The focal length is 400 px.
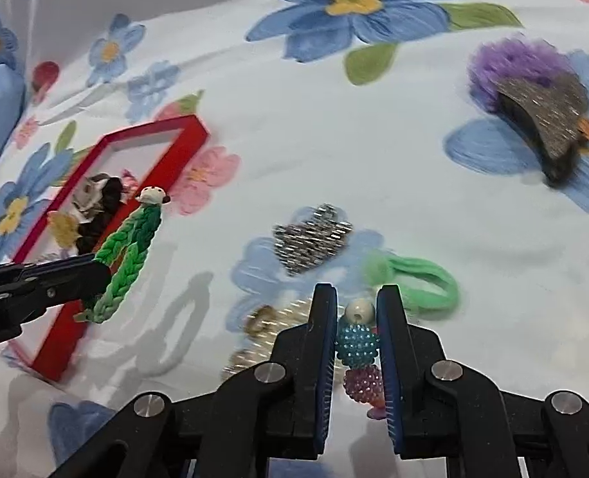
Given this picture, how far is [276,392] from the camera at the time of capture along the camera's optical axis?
7.6 cm

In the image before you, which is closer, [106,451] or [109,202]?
[106,451]

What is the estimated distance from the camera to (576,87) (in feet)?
0.61

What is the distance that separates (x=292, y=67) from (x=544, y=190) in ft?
0.93

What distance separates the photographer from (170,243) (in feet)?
1.03

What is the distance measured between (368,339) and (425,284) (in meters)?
0.10

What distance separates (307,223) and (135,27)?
522mm

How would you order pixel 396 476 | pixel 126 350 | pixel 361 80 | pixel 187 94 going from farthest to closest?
pixel 187 94
pixel 361 80
pixel 126 350
pixel 396 476

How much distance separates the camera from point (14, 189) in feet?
1.85

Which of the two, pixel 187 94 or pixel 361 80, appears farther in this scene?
pixel 187 94

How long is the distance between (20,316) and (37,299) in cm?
1.5

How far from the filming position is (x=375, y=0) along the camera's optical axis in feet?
1.33

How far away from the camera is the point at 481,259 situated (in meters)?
0.20

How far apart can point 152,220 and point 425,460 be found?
0.19m

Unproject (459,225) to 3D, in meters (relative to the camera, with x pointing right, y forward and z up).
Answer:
(0.094, 0.213, 0.007)

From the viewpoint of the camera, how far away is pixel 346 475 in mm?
146

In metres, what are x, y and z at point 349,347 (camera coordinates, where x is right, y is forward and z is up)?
(0.016, 0.115, -0.033)

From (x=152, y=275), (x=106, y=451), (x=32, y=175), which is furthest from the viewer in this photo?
(x=32, y=175)

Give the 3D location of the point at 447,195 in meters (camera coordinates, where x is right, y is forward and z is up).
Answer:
(0.093, 0.228, 0.026)

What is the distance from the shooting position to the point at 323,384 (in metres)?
0.08

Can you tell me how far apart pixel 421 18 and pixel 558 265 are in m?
0.31

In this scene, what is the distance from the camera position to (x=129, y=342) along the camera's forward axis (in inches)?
10.41

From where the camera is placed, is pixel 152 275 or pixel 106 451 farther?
pixel 152 275
